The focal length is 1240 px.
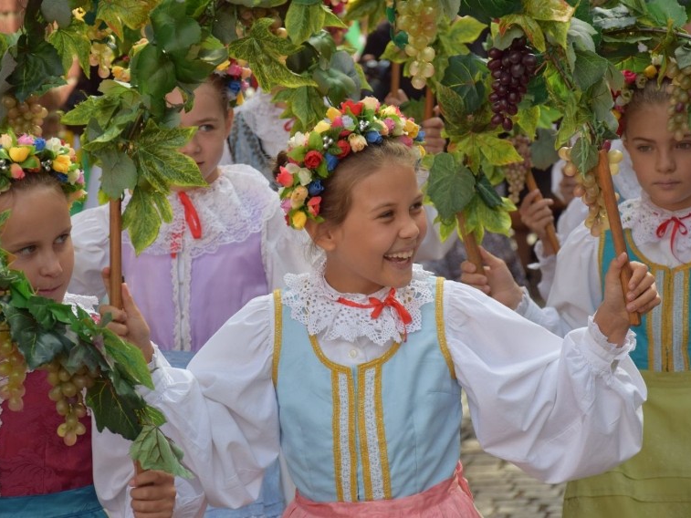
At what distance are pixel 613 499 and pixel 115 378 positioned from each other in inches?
72.4

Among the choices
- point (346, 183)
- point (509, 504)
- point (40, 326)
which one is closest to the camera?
point (40, 326)

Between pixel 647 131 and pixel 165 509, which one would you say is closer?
pixel 165 509

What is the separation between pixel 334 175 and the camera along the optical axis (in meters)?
3.08

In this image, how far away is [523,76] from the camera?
9.29 feet

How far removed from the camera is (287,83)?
2.77 meters

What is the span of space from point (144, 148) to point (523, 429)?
110 cm

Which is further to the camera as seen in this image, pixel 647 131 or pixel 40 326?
pixel 647 131

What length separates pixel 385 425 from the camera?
9.81 ft

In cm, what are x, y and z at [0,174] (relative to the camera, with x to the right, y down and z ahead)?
(-83, -20, 298)

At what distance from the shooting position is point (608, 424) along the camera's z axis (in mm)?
2875

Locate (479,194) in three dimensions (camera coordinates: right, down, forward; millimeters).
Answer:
(367, -176, 3392)

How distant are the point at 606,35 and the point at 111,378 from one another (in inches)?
54.0

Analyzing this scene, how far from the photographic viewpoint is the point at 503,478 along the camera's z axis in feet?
19.1

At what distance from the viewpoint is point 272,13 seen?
2794 mm

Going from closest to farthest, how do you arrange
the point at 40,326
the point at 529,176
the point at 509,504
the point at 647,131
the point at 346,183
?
the point at 40,326
the point at 346,183
the point at 647,131
the point at 529,176
the point at 509,504

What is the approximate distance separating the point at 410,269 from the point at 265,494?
120 cm

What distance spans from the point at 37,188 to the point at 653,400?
1.98m

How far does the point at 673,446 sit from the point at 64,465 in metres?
1.84

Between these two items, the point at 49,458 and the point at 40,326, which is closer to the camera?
the point at 40,326

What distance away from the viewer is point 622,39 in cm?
289

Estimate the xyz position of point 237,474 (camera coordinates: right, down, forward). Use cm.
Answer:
(-27, 53, 308)

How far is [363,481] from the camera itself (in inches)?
118
